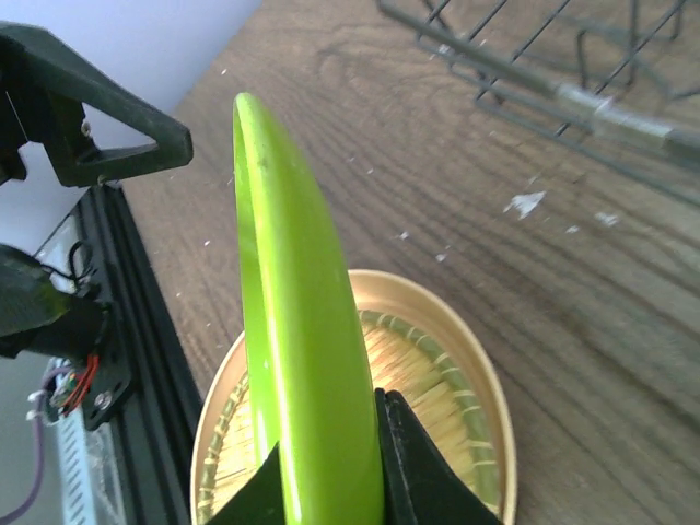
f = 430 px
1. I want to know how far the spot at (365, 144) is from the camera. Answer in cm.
33.9 centimeters.
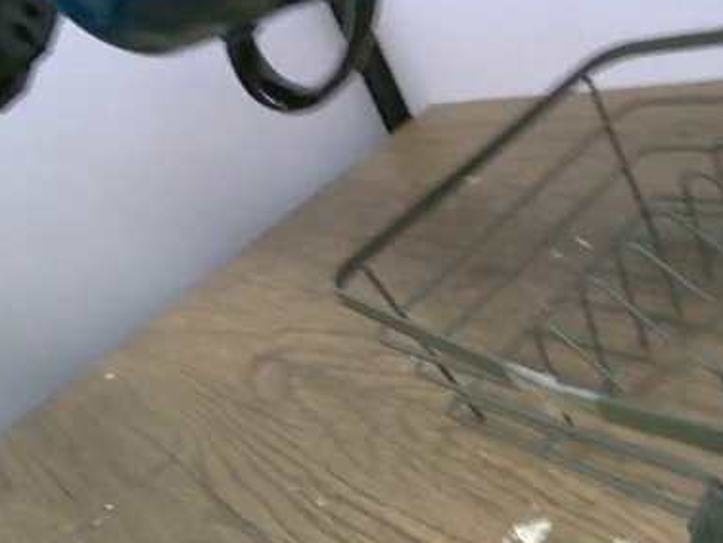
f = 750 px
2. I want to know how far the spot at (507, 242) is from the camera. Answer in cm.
55.7 centimeters.
